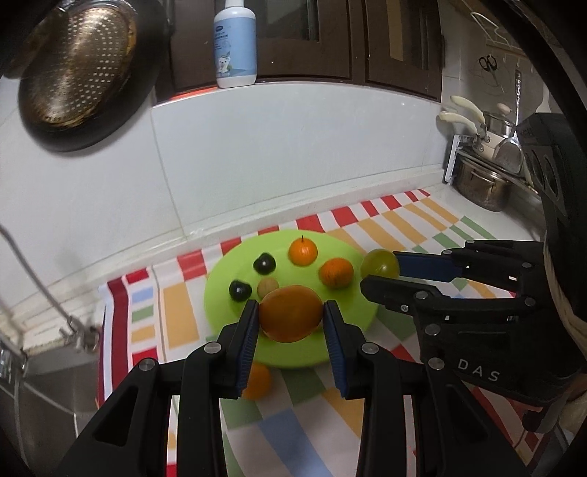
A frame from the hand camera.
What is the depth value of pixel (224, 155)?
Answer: It's roughly 29 cm from the lens.
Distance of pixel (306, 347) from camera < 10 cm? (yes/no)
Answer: No.
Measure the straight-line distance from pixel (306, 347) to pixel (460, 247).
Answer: I'd say 35 cm.
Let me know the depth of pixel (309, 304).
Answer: It's roughly 11 cm from the lens.
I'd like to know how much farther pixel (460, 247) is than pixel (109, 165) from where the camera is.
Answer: My estimate is 13 cm.
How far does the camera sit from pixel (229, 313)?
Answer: It's about 25 cm away.
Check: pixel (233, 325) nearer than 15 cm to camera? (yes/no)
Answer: Yes.
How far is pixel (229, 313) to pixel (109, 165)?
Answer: About 25 cm apart.
